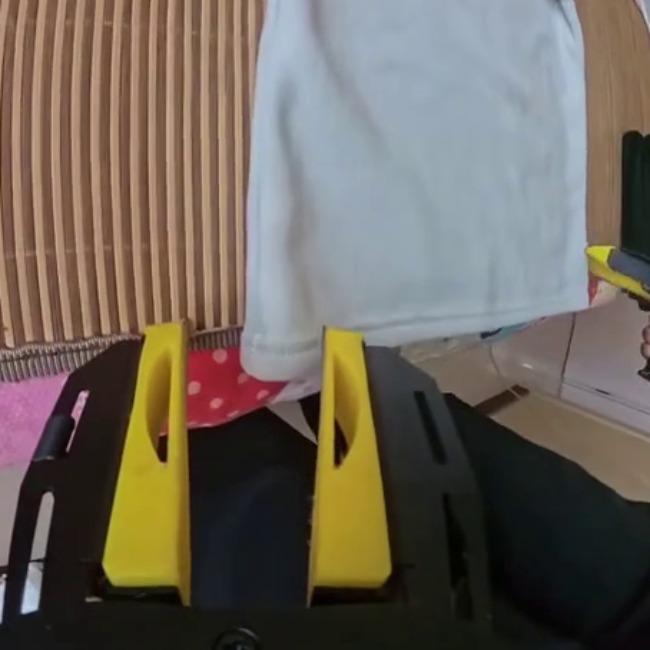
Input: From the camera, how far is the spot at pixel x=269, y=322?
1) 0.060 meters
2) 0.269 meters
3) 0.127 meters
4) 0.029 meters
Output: 2)
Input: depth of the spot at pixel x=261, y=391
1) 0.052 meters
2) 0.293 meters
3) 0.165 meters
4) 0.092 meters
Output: 2)
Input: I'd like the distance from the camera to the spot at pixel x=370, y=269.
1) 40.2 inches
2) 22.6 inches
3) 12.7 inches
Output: 3)
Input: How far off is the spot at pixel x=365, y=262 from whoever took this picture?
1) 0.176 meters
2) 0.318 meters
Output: 2)
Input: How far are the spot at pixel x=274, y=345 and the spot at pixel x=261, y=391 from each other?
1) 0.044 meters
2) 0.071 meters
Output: 1)
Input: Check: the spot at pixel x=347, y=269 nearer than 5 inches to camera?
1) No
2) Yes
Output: 1)
